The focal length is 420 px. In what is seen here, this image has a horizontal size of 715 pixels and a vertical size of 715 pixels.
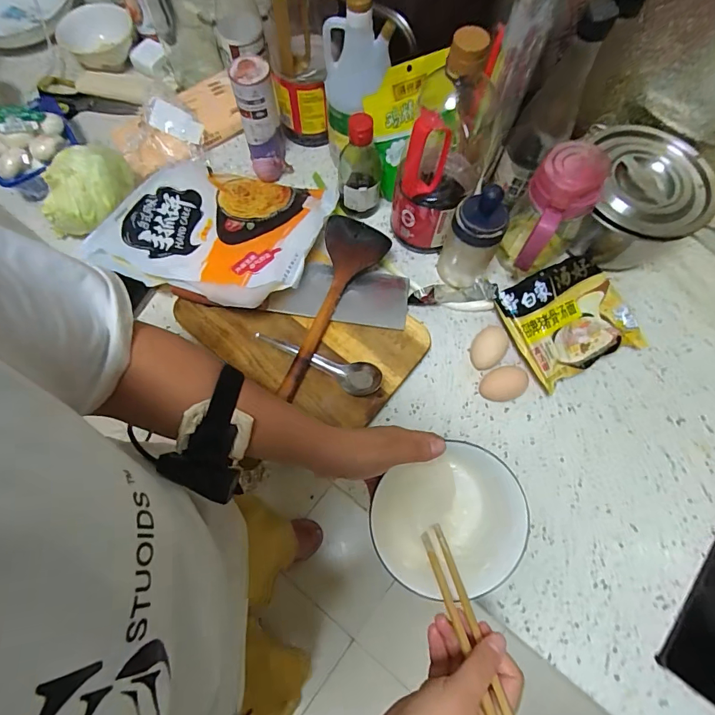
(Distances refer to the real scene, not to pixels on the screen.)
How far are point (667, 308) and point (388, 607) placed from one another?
3.274 ft

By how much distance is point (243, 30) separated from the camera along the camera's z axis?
2.229ft

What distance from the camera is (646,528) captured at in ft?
1.591

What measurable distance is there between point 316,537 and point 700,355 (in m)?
0.992

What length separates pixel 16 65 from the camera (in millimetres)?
715

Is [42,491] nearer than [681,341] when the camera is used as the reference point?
Yes

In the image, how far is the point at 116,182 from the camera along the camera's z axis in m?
0.574

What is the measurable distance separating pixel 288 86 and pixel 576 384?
0.558 metres

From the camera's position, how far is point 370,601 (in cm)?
115.2

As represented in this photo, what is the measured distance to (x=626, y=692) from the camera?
0.426m

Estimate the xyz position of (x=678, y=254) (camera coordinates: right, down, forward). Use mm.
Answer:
(454, -145, 616)

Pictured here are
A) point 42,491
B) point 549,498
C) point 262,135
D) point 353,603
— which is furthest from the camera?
point 353,603

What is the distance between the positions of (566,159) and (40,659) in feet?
1.883

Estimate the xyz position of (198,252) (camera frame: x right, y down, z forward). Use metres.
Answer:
(-0.203, -0.132, 0.531)

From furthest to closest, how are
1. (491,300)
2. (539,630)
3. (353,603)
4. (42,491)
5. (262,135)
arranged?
(353,603) > (262,135) > (491,300) > (539,630) > (42,491)

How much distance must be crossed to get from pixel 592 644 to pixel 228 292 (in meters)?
0.564

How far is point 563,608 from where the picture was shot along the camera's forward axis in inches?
17.84

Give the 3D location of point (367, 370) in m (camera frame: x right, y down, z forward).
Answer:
(0.011, 0.016, 0.501)

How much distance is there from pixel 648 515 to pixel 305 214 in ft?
1.859

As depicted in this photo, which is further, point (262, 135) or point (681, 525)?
point (262, 135)

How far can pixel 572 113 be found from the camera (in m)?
0.517

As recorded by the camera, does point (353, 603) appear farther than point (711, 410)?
Yes

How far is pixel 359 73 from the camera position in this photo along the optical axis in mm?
557
